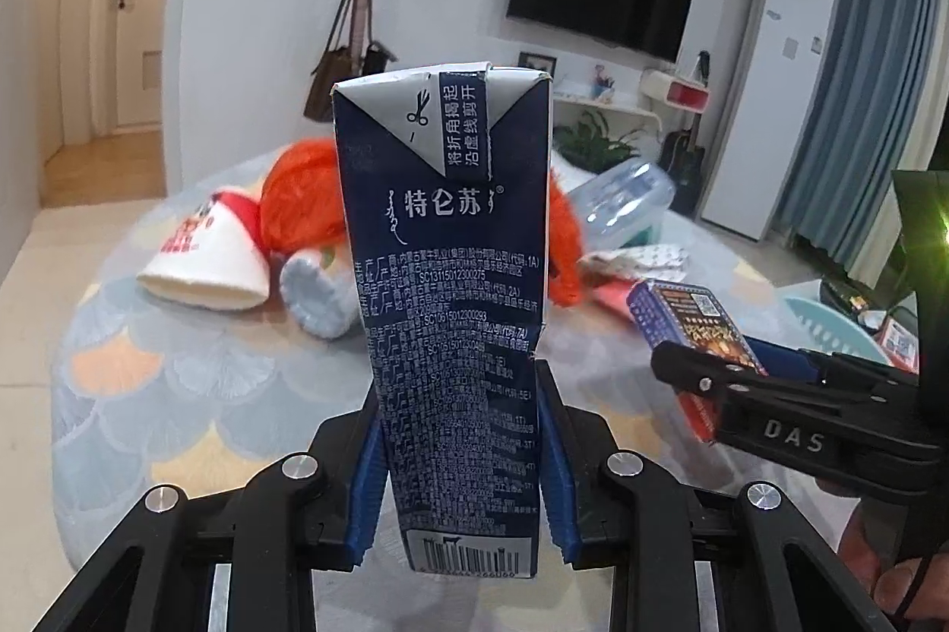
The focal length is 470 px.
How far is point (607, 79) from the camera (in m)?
2.108
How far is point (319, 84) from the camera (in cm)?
136.4
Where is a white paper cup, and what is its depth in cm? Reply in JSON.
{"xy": [207, 254], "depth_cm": 24.7}
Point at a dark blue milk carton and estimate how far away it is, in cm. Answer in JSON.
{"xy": [447, 246], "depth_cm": 8.4}
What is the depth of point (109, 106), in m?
2.322
